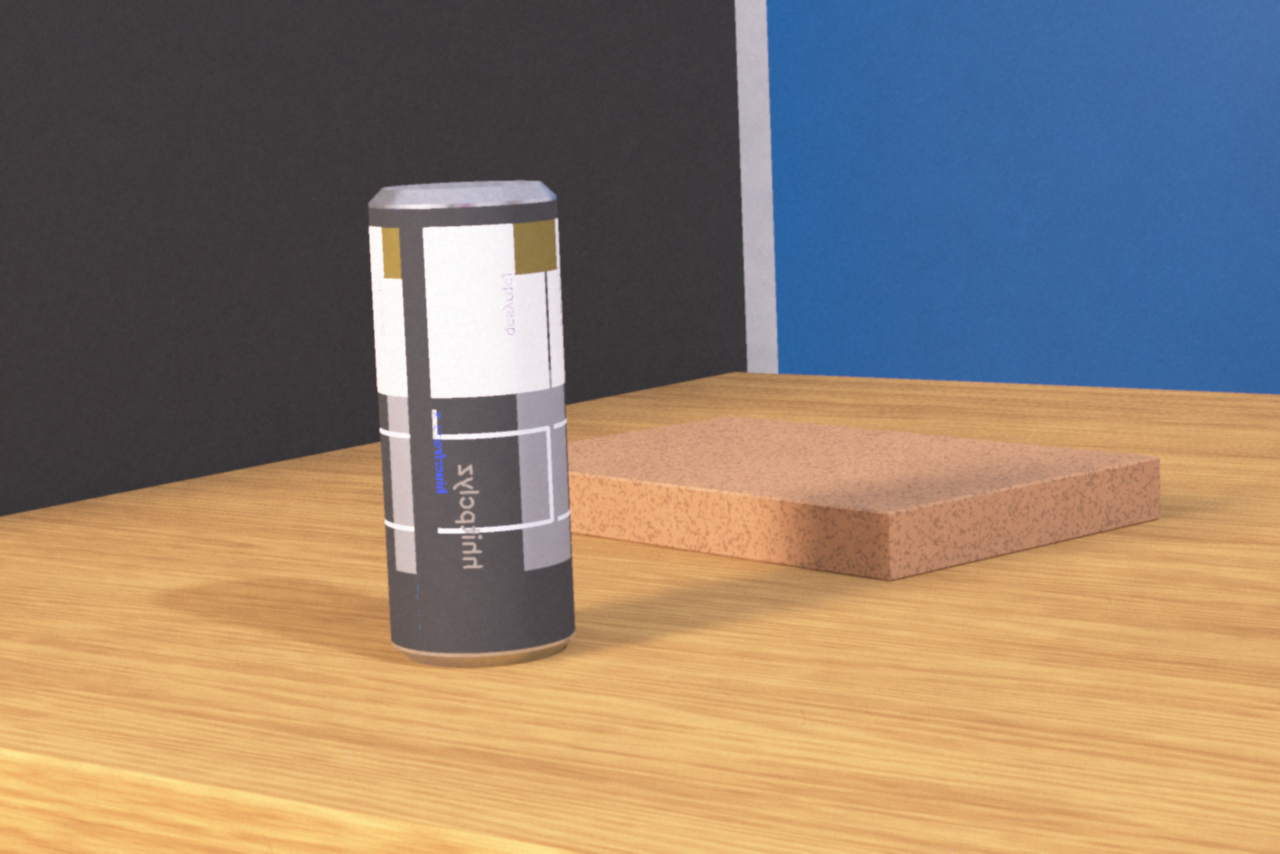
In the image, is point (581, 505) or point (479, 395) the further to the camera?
point (581, 505)

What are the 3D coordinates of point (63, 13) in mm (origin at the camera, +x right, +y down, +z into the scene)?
(-231, -166, 1062)

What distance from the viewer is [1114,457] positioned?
93.6 cm

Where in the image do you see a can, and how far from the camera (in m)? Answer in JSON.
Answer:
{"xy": [472, 421], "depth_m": 0.730}

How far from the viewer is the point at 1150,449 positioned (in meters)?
1.106

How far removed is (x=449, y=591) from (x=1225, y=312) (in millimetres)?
1537

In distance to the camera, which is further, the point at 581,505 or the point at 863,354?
the point at 863,354

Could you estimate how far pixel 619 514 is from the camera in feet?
3.068

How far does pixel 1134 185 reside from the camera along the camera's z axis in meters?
2.206

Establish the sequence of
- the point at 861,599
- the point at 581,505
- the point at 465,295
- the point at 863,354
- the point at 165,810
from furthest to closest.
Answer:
the point at 863,354
the point at 581,505
the point at 861,599
the point at 465,295
the point at 165,810

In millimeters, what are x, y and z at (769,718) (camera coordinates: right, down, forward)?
(33, 74, 671)

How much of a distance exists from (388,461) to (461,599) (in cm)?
4.5

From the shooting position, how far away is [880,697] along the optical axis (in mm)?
689

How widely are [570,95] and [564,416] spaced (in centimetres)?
59.8

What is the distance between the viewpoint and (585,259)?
4.405 feet

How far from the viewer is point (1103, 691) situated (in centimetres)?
68.6

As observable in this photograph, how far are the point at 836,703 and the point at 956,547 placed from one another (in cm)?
18.9

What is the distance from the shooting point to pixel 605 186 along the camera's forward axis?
1.353m
